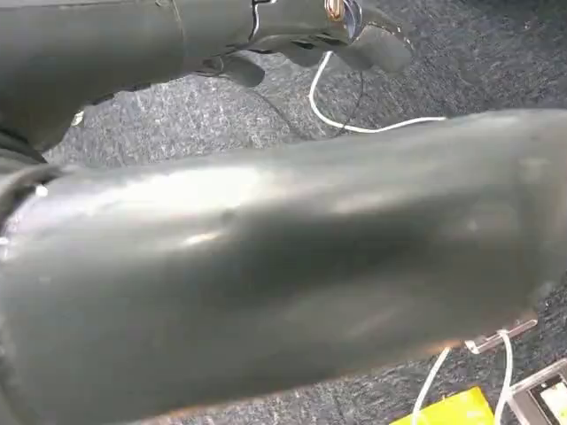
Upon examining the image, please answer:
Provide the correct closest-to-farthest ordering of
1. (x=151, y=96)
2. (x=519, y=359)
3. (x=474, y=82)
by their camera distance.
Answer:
(x=519, y=359) → (x=474, y=82) → (x=151, y=96)

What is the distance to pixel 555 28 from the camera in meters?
0.73

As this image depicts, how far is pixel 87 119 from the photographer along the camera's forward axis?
3.536 feet

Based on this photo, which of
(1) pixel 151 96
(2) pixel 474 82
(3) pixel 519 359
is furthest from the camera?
(1) pixel 151 96

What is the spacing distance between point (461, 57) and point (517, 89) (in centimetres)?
14.2

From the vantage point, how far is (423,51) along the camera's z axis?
31.71 inches

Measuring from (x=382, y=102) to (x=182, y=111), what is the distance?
502mm

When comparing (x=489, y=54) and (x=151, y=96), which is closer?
(x=489, y=54)

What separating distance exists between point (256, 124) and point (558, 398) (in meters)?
0.76

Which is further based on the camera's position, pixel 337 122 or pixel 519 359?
pixel 337 122

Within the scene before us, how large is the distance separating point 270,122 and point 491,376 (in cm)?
66.5

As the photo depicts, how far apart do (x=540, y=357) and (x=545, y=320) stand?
0.179 feet

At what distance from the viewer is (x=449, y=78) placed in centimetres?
75.6

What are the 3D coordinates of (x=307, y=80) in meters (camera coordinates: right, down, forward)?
(0.059, -0.316, 0.904)

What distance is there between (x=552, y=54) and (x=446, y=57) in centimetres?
20.4

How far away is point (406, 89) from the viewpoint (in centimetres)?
77.9

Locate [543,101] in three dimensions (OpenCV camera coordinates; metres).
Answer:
(0.493, -0.212, 0.668)

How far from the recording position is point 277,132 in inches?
33.99

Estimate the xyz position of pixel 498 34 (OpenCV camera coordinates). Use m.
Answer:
(0.459, -0.384, 0.763)

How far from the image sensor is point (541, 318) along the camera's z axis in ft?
1.76

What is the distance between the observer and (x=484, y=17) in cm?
79.4

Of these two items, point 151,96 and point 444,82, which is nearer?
point 444,82

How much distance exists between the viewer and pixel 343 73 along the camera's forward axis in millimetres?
859
